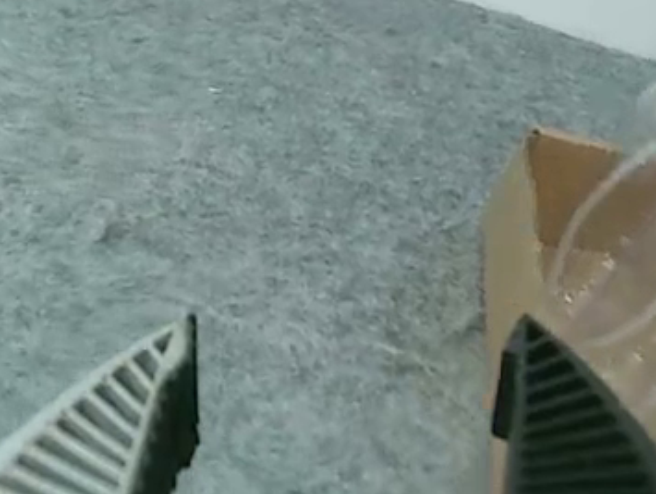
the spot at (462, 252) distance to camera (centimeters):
36
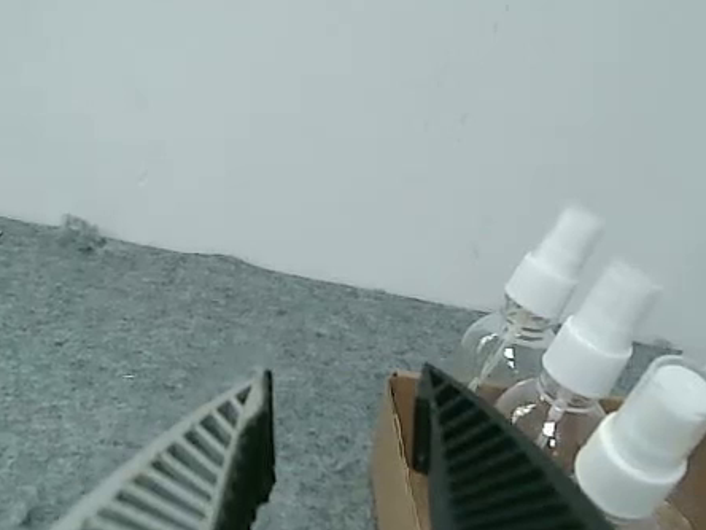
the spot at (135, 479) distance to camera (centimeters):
9
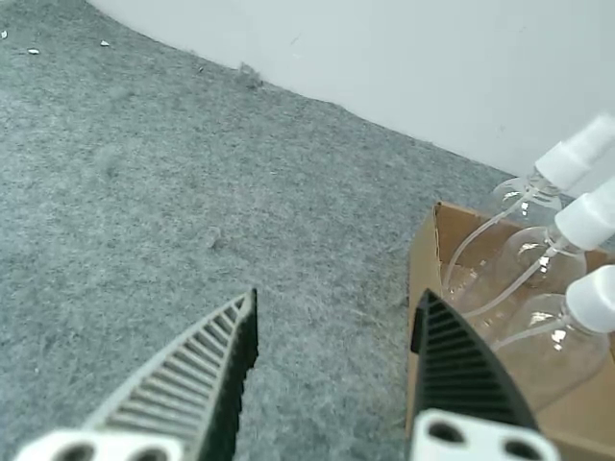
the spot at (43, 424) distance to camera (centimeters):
22
